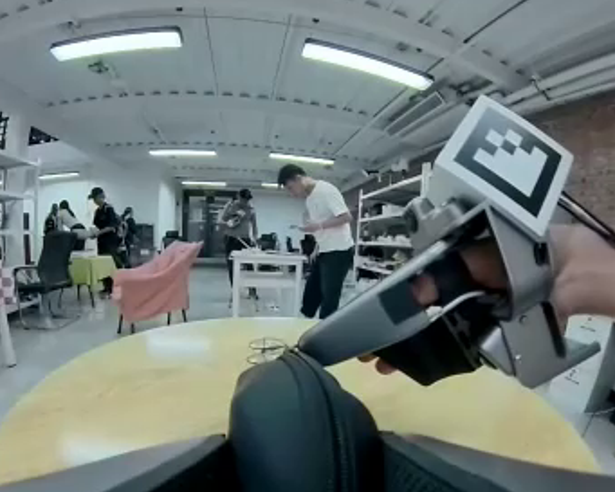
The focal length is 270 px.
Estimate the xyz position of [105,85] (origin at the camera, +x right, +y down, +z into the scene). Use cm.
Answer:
(-255.8, -222.2, 296.8)

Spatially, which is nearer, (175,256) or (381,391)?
(381,391)

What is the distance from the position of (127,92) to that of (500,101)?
4.439 meters

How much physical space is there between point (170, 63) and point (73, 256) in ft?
8.480

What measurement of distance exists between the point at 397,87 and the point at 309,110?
126.8cm

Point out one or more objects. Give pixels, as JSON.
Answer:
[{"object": "case", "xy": [305, 449]}]

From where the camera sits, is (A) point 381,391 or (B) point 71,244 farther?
(B) point 71,244

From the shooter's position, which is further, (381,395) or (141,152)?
(141,152)

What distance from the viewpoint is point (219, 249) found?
5.717 meters

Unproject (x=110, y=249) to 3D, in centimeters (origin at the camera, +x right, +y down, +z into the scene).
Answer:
(-301.6, -6.0, 372.3)

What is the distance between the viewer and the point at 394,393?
0.891 ft

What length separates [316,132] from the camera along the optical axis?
15.944ft

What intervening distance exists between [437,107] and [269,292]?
346.2 centimetres

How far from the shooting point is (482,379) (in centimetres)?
30.6

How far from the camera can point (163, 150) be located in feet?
15.123

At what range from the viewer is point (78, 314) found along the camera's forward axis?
2662 millimetres

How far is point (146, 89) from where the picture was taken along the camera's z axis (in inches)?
127.75

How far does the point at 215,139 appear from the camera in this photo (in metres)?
5.263
